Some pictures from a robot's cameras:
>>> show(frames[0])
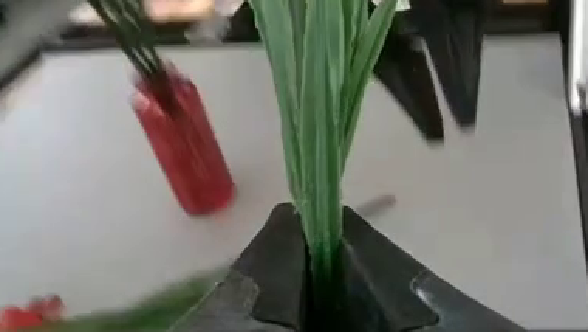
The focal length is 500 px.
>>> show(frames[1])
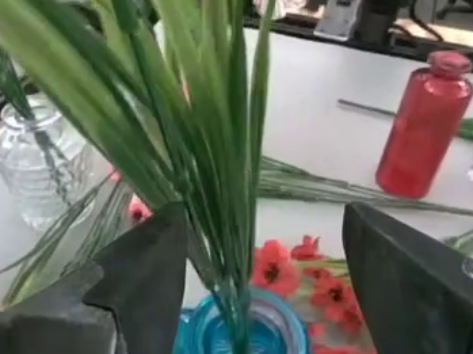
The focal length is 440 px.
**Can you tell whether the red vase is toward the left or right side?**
Right

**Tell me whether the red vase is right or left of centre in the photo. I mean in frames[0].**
Left

